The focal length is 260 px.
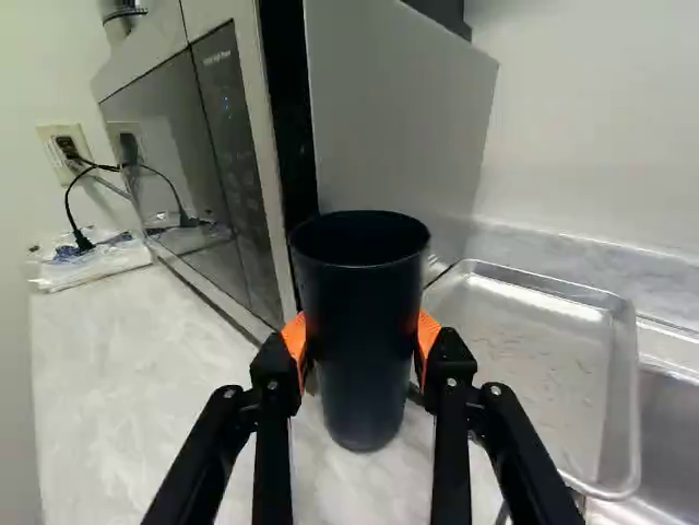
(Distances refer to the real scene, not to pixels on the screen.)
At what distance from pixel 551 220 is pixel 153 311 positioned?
0.636 metres

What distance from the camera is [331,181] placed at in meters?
0.189

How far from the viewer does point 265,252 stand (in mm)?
211

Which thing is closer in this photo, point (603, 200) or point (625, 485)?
point (625, 485)

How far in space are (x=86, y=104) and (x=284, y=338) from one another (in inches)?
27.94

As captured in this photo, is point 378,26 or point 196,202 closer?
point 378,26

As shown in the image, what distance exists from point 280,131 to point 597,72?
1.474 ft

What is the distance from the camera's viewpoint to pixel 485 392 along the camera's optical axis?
12.0 cm

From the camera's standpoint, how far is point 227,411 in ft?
0.369

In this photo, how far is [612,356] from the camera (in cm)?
29.2

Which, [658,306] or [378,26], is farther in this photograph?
[658,306]

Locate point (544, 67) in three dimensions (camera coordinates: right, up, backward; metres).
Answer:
(0.267, 0.297, -0.369)

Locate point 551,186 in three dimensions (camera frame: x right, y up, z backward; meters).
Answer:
(0.300, 0.135, -0.407)

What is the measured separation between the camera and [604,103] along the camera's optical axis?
1.122 feet

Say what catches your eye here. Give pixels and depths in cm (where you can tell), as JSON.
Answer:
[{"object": "shallow metal tray", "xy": [535, 362], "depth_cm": 29.5}, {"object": "flat packet", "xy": [93, 261], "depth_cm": 48.2}, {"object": "black cup", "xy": [360, 329]}, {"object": "wall outlet", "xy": [64, 148], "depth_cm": 49.3}]

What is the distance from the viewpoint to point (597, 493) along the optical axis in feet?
0.540

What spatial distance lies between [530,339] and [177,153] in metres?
0.455

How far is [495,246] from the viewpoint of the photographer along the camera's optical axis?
1.548ft
